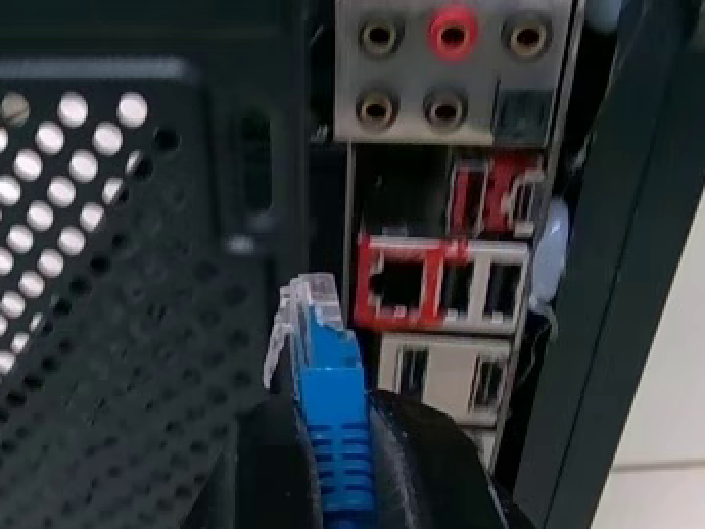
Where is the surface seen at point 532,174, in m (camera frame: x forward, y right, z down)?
(0.151, 0.031, -0.016)

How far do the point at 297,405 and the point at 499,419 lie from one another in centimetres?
10.8

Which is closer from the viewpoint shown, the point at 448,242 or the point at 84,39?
the point at 84,39

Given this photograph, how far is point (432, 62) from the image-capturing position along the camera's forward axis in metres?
0.139

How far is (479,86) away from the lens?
0.141m

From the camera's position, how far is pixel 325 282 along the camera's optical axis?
126mm

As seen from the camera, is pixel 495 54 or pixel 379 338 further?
pixel 379 338

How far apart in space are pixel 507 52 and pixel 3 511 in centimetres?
16.6

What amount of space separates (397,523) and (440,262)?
92mm

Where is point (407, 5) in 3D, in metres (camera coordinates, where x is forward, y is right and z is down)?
(0.134, 0.008, -0.041)

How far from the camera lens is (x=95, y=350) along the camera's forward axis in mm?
168

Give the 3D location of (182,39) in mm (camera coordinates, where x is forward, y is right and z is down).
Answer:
(131, -27, -36)

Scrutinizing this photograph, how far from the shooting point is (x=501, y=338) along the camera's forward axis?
0.171 metres

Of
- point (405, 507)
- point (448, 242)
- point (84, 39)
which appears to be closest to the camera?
point (405, 507)

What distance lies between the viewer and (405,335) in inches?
6.82

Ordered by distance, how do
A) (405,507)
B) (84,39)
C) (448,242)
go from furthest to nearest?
(448,242)
(84,39)
(405,507)

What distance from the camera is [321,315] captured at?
10.9 cm

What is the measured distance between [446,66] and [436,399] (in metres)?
0.076

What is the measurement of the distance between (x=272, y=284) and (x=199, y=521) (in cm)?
9.0

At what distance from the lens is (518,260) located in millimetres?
160

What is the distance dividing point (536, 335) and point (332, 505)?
99mm

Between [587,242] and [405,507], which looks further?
[587,242]

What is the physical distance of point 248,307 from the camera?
0.160 meters
